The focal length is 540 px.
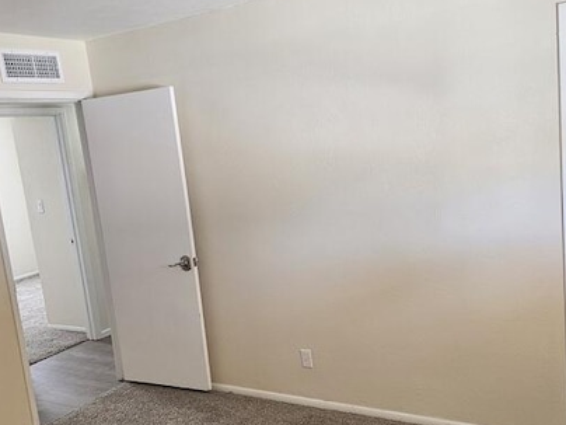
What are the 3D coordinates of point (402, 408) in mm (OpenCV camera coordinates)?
(668, 1095, 2986)

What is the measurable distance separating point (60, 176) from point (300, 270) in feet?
9.24

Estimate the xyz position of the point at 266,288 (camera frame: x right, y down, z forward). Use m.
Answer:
(-0.10, 0.47, 3.33)

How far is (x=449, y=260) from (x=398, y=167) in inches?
21.0

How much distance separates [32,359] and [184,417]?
1941 millimetres

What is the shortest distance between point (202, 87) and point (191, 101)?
4.8 inches

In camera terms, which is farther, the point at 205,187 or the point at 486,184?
the point at 205,187

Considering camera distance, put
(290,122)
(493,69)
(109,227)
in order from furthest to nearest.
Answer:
(109,227), (290,122), (493,69)

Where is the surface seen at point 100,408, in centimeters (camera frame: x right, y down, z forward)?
(-120, 129, 353)

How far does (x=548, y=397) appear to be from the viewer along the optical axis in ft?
8.47

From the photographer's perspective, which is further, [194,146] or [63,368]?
[63,368]

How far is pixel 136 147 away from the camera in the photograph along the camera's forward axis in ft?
11.6

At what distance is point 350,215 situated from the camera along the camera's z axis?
9.71ft

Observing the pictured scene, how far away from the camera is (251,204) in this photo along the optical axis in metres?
3.30

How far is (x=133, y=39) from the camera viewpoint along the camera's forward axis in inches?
139

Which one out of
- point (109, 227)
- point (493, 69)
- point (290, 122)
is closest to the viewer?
point (493, 69)

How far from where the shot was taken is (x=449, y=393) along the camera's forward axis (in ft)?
9.30

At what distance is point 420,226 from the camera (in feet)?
9.07

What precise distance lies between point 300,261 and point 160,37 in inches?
64.9

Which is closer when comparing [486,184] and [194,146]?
[486,184]

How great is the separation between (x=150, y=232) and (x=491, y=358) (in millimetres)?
2205

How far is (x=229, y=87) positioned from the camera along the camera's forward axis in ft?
10.7

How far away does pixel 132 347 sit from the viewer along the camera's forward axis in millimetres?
3856
